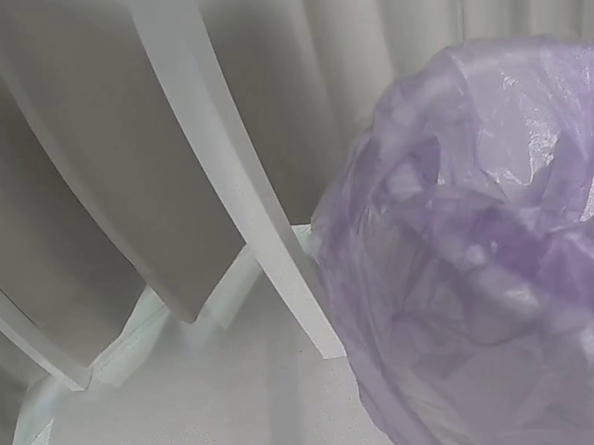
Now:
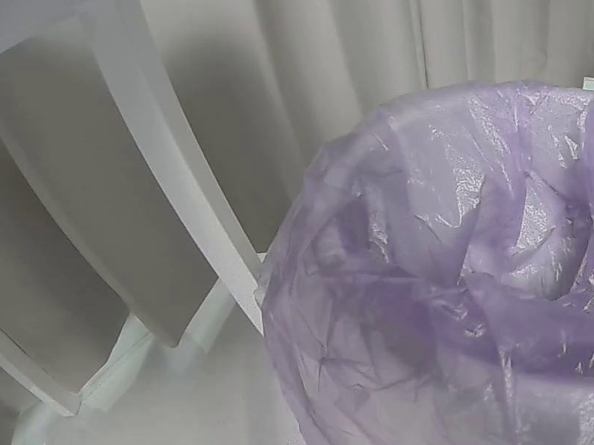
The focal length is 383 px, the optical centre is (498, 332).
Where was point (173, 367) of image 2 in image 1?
[189, 343]
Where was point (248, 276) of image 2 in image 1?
[279, 244]
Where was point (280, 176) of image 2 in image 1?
[309, 144]
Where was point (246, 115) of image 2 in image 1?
[276, 78]
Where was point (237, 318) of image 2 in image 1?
[260, 293]
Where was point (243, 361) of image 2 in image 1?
[263, 338]
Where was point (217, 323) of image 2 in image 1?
[238, 298]
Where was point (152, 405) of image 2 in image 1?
[167, 381]
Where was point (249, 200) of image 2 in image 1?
[275, 169]
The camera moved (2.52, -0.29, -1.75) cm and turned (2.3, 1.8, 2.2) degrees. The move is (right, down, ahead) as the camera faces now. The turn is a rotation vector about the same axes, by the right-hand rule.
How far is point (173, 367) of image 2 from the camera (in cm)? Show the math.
In image 1: (189, 343)
Lens distortion: too large to triangulate
Depth by eye ≈ 39.0 cm
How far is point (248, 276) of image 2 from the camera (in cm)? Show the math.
In image 1: (279, 244)
Lens distortion: too large to triangulate
Depth by eye ≈ 22.6 cm
